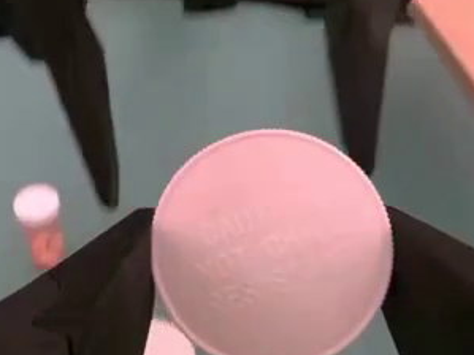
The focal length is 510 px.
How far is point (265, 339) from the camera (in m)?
0.092
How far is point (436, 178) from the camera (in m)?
0.435
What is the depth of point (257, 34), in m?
0.574
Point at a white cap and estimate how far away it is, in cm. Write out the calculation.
Location: (38, 202)
Opposite edges: (13, 205), (59, 205)
Apparent size = 59 − 13 = 46 px
Real size ≈ 2.7 cm
Depth = focal length × real size / apparent size = 510 × 2.7 / 46 = 29.9 cm
